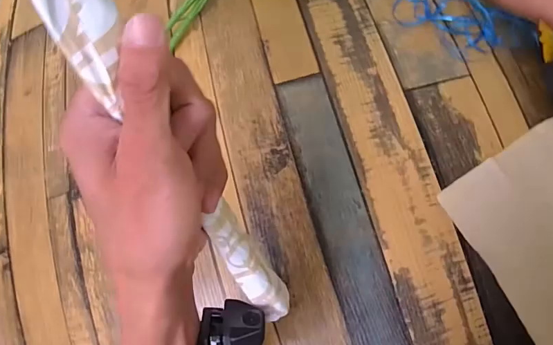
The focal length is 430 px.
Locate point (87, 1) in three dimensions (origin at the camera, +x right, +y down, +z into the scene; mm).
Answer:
(-79, -67, 149)

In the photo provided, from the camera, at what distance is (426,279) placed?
40.0 cm

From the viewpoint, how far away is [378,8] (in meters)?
0.50

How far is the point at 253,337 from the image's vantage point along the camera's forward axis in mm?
265

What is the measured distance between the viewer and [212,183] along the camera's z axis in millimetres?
211

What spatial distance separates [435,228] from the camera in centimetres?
41.1

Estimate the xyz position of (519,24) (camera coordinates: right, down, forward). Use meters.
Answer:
(0.302, -0.193, 0.455)

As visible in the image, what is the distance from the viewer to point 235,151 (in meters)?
0.47

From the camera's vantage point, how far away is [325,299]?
410mm

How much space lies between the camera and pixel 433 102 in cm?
45.1

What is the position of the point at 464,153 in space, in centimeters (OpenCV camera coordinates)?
(20.4, -2.1, 43.1)

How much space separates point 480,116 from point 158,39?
0.39 meters

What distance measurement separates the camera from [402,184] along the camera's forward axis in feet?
1.41
